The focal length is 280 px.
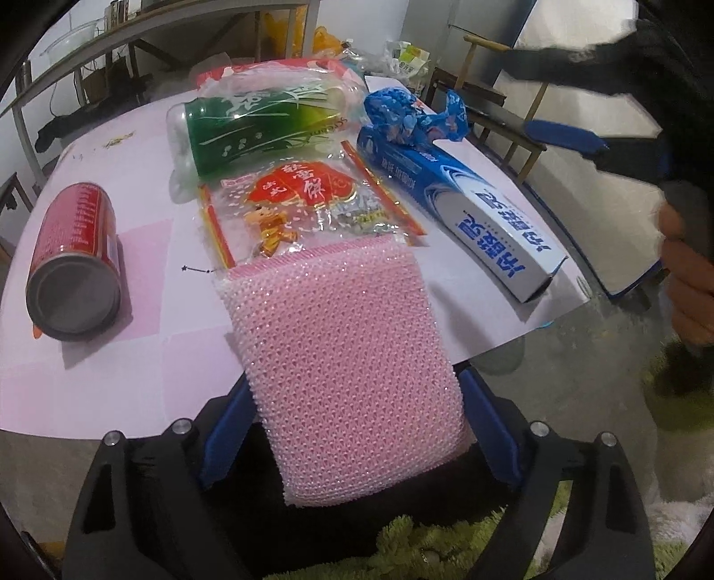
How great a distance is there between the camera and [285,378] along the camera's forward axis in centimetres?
8.8

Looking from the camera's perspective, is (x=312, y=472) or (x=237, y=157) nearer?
(x=312, y=472)

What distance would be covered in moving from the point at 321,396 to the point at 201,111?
0.677 ft

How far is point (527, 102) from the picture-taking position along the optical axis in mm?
1024

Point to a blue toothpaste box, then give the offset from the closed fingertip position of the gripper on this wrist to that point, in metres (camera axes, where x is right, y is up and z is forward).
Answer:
[473, 209], offset (0.078, 0.096, 0.034)

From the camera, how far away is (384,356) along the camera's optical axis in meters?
0.097

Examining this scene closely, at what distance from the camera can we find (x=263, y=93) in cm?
16.2

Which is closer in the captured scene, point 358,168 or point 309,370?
point 309,370

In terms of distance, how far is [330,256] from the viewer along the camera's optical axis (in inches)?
4.08

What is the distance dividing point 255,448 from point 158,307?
0.308 feet

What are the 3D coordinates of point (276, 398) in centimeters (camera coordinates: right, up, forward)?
(-2.7, -3.3, 8.6)

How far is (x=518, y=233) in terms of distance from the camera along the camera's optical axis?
15.2cm

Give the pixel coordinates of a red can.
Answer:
[73, 263]

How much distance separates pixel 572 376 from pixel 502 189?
802 millimetres

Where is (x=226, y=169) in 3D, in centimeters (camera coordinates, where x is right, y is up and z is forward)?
(-10.5, 10.7, 18.6)

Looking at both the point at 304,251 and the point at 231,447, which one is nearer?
the point at 231,447

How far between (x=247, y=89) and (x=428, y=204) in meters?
0.174

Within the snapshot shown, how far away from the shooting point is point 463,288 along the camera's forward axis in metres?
0.167

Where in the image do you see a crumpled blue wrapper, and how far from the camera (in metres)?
[410,116], 0.173 metres

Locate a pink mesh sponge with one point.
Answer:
[348,356]

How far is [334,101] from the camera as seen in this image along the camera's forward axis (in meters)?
0.187

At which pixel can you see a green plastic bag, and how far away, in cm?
(263, 129), 17.3 cm
